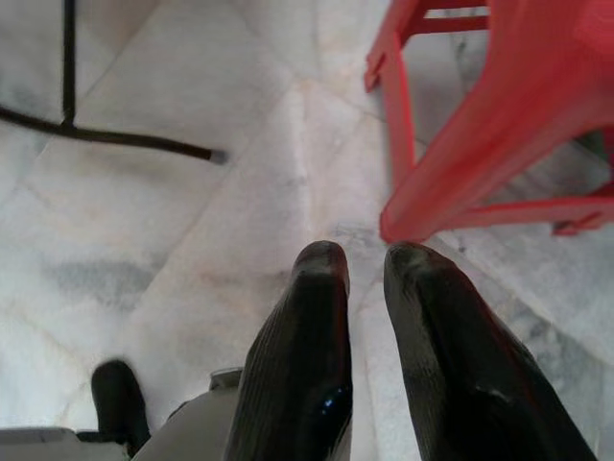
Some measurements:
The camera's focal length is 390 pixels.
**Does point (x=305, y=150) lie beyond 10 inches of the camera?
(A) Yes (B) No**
A

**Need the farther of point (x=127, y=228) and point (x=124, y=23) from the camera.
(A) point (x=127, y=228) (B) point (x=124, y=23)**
B

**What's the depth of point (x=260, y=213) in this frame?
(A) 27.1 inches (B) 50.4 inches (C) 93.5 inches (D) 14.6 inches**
A

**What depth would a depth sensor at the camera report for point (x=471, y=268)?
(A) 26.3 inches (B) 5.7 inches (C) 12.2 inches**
A

